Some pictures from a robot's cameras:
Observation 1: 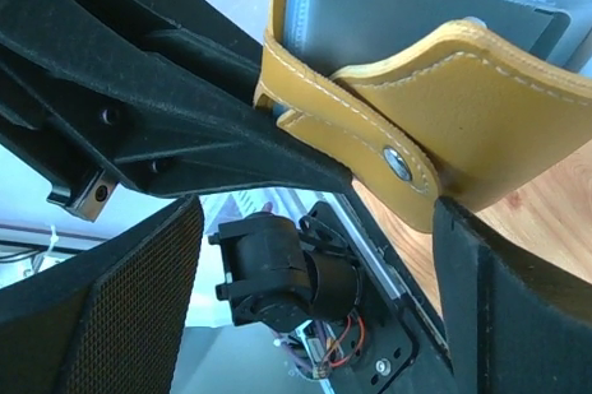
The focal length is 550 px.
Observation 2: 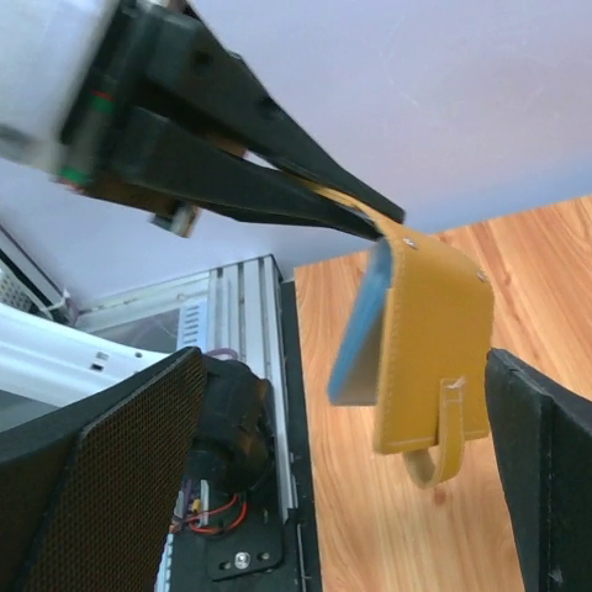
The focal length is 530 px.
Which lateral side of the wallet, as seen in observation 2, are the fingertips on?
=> Left
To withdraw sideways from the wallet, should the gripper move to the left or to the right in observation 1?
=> Left
